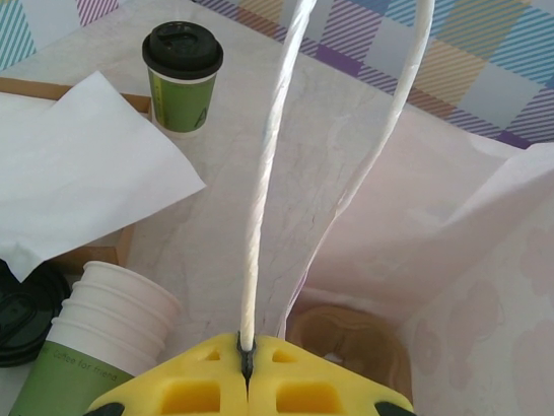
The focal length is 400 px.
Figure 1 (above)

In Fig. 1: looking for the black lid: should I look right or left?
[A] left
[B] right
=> A
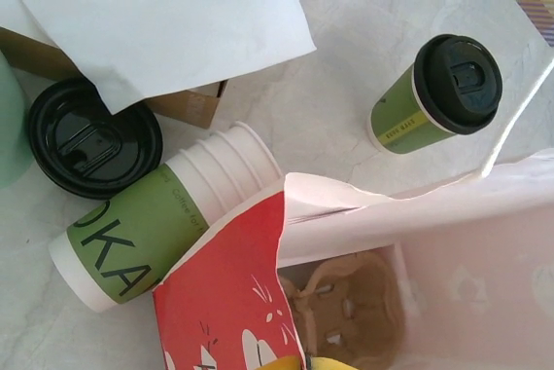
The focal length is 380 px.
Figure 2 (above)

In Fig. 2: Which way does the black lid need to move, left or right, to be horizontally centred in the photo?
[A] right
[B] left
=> B
